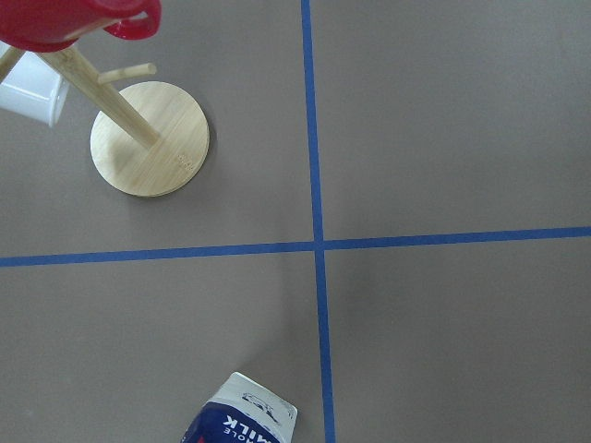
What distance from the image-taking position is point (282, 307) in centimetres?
43.8

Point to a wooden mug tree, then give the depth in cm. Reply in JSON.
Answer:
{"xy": [150, 137], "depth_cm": 44.1}

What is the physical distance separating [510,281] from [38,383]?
0.490 metres

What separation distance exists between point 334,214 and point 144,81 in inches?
10.19

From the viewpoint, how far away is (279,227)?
17.72 inches

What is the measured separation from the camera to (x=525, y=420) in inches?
16.33

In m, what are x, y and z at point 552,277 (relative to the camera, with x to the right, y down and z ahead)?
(0.260, 0.054, 0.434)

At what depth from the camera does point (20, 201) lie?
1.520ft

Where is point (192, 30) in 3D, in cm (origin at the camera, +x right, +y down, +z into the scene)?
(-11.7, -21.9, 48.6)

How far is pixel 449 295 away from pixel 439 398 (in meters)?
0.100

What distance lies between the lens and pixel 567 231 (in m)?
0.440

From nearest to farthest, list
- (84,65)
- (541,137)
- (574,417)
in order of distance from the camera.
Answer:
(84,65)
(574,417)
(541,137)

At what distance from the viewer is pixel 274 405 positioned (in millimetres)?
379

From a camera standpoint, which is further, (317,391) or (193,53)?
(193,53)

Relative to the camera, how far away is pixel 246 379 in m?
0.415

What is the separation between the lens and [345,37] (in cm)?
47.9

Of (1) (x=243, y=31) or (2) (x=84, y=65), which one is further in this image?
(1) (x=243, y=31)

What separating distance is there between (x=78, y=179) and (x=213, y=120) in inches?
6.30
